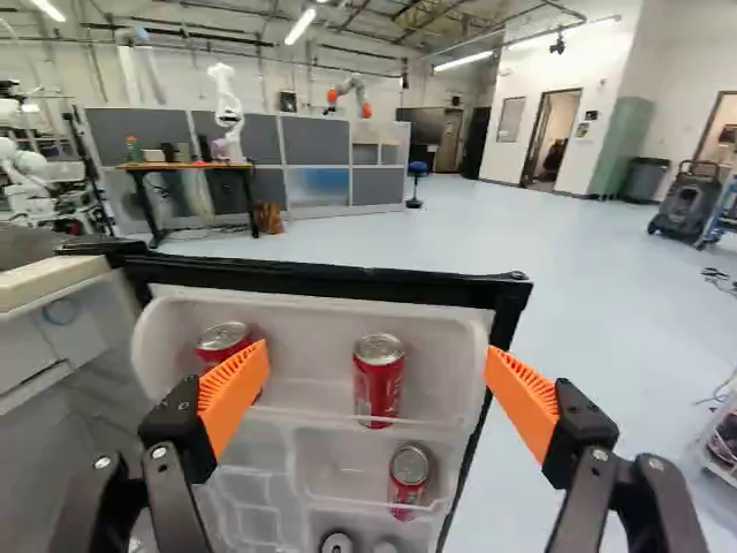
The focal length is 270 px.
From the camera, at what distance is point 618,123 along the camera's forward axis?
5.43 meters

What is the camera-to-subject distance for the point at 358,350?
29.5cm

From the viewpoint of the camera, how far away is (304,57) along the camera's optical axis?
7.12 m

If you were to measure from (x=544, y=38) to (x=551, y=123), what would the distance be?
183.7 centimetres

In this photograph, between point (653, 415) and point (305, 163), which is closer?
point (653, 415)

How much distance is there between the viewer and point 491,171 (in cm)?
813.3

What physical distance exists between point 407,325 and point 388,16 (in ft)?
33.05

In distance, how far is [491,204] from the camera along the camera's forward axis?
5205 mm

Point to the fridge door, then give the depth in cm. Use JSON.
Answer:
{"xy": [344, 279], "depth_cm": 30.0}

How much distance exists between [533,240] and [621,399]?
248.1 cm

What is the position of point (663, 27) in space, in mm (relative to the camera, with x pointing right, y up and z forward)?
(5512, 5044, 4941)

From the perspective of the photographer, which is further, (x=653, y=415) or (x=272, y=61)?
(x=272, y=61)

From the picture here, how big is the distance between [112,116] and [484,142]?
867.9 cm

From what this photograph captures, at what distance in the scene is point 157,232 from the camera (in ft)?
8.54

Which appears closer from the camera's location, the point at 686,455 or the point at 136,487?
the point at 136,487

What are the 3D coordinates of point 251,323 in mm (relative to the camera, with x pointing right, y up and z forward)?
(-156, -44, 336)

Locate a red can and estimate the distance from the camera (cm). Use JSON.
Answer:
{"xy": [379, 381], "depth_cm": 29.1}

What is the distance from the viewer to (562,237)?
3.44 meters

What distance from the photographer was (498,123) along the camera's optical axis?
7692mm
